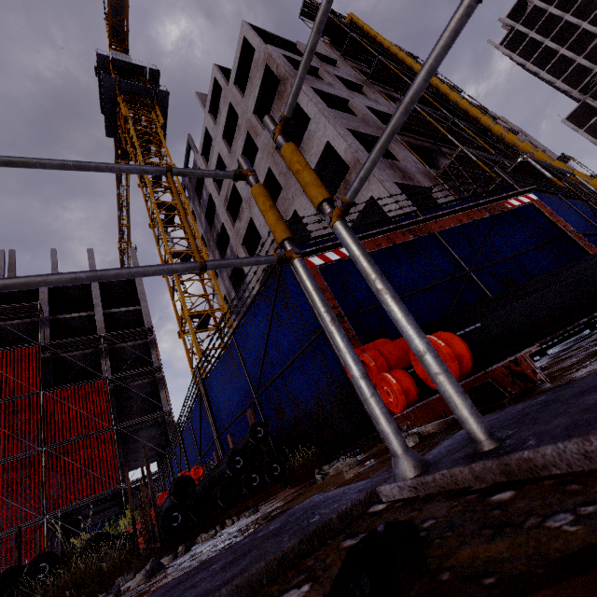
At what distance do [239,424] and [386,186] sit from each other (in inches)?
409

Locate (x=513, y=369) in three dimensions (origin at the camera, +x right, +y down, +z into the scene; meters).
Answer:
(0.86, 0.29, 1.20)

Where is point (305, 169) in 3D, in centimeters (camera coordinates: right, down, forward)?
(3, -47, 108)

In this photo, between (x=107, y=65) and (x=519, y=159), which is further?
(x=107, y=65)

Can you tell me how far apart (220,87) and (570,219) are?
2829 cm

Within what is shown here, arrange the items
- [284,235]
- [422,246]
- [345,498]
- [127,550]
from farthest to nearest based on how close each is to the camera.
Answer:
[422,246] → [127,550] → [284,235] → [345,498]

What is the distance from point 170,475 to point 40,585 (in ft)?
39.7

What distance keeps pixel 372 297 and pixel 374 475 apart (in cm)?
232

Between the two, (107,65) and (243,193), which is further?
(107,65)

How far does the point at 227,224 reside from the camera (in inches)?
995

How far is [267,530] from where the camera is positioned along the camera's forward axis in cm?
107

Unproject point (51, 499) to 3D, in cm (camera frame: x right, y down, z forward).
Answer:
(-1525, 1243, 1845)

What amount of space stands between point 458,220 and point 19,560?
21.1 feet

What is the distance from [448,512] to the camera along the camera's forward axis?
536mm

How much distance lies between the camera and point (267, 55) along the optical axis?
17.3 m

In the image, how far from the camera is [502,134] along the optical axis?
1725 centimetres

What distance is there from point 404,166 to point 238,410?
13.3 m

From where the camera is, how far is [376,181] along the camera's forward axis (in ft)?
39.2

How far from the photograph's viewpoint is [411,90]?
2.35 ft

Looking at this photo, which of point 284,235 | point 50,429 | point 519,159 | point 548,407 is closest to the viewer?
point 548,407

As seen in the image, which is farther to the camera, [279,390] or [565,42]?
[565,42]

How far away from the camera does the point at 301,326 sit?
11.7ft

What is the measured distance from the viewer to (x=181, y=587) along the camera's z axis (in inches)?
33.3
